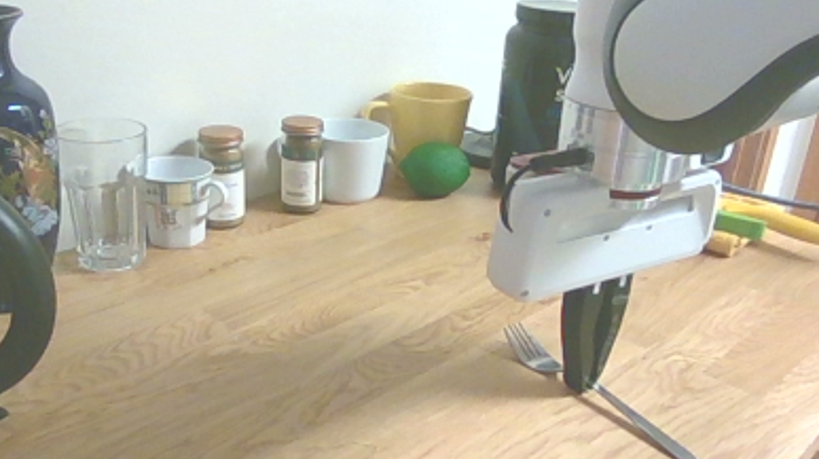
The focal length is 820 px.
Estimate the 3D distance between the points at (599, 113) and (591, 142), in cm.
2.0
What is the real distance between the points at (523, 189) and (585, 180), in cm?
4.6
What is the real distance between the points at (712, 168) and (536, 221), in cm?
16.0
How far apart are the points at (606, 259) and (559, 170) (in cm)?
8.0
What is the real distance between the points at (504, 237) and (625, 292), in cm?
13.2
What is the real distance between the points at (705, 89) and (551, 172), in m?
0.155
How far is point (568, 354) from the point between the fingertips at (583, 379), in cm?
2.7
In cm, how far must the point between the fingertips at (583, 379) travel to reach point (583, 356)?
3.4
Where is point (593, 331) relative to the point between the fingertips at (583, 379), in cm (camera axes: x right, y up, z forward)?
-0.1, 4.1, -3.3
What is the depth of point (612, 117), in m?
0.527
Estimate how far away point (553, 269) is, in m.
0.554
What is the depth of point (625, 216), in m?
0.578
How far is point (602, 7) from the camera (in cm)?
51.3
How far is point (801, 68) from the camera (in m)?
0.371
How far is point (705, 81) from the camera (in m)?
0.391
